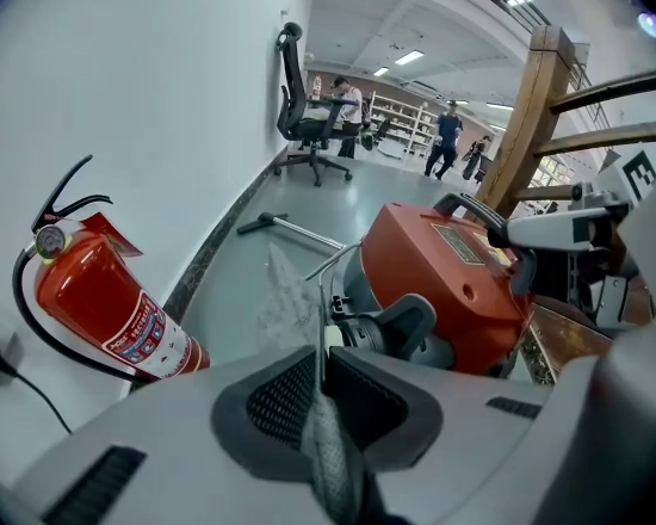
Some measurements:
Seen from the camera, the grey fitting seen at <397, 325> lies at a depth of 4.9 in.
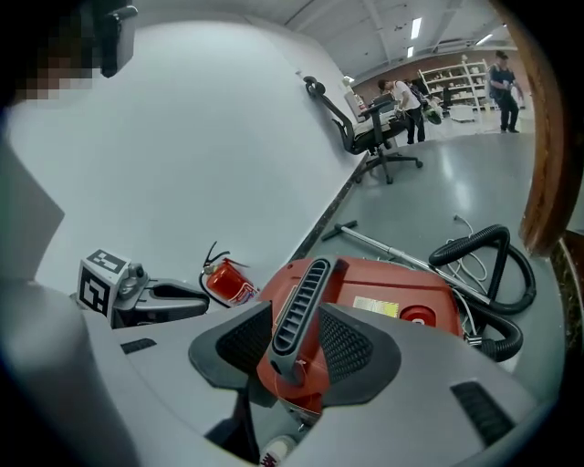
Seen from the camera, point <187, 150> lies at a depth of 18.1 in.
